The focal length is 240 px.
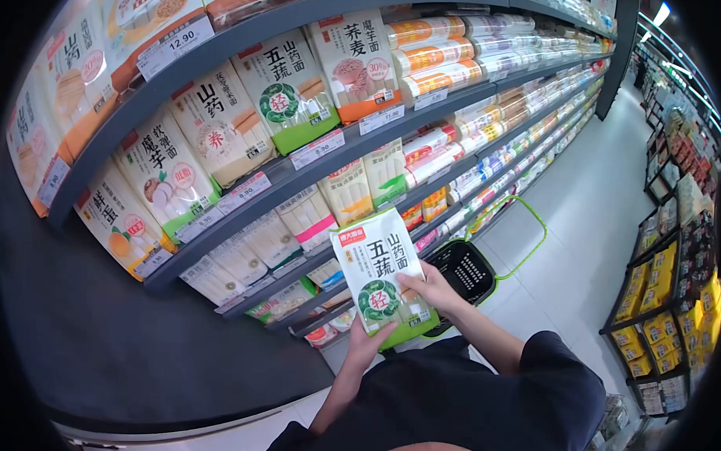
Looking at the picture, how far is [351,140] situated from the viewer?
43.4 centimetres

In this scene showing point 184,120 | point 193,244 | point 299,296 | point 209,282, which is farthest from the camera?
point 299,296

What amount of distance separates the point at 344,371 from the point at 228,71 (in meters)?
0.583

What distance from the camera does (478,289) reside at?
134.1cm

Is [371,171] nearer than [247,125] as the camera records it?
No

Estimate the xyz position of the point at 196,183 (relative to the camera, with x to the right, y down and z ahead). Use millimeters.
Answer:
(-288, -72, 349)

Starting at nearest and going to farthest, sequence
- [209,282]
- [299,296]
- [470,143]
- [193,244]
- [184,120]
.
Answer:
[184,120], [193,244], [209,282], [470,143], [299,296]

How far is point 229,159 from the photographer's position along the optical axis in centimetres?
40.0

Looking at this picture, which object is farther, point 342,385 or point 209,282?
point 209,282

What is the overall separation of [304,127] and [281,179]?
0.114m

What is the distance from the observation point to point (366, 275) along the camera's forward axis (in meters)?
0.421

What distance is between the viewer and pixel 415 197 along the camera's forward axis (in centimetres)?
72.9

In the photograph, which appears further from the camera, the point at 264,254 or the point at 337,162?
the point at 264,254

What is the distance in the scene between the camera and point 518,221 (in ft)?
5.022

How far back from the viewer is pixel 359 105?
0.441 meters

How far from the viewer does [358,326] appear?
422 mm

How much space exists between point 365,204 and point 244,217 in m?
0.342

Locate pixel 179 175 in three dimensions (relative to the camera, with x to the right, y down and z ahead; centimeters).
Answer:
(-31.8, -8.6, 33.1)

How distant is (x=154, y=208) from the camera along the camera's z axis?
1.070 feet

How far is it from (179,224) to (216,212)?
3.28 inches

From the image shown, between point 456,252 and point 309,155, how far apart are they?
114.7cm

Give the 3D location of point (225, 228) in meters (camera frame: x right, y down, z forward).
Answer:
(-0.255, 0.006, 0.408)

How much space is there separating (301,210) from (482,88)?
578mm
